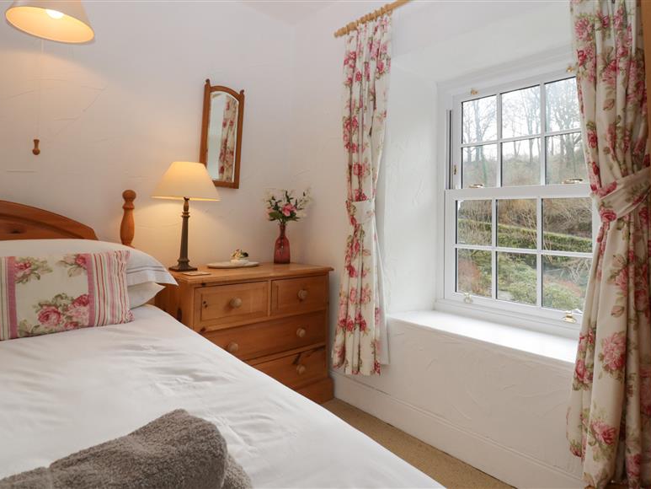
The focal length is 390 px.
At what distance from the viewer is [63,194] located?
2024mm

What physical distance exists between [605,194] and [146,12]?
250 centimetres

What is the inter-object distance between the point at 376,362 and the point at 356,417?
0.41m

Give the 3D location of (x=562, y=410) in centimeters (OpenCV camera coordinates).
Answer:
(95, 66, 157)

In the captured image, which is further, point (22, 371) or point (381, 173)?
point (381, 173)

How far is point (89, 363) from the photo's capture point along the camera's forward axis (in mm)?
1108

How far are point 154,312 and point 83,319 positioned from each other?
0.34 meters

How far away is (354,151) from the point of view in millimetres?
2294

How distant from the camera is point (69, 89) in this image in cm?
203

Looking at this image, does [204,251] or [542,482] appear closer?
[542,482]

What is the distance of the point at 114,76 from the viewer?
2.16 meters

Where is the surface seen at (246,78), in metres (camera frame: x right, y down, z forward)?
(-0.55, -1.16, 2.72)

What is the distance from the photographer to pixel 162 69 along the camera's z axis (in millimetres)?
2333

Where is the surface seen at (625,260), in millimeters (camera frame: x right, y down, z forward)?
(1033, 56, 1345)

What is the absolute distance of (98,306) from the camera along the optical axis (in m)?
1.49

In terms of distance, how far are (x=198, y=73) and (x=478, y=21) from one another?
1.66 metres

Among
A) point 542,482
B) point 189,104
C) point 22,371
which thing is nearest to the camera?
point 22,371

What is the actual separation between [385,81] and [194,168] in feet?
3.86

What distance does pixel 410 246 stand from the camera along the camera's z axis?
243 centimetres

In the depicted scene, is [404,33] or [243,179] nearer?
[404,33]

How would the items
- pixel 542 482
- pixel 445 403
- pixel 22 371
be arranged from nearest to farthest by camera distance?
1. pixel 22 371
2. pixel 542 482
3. pixel 445 403

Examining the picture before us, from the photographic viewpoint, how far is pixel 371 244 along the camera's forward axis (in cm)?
222

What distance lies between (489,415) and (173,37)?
107 inches
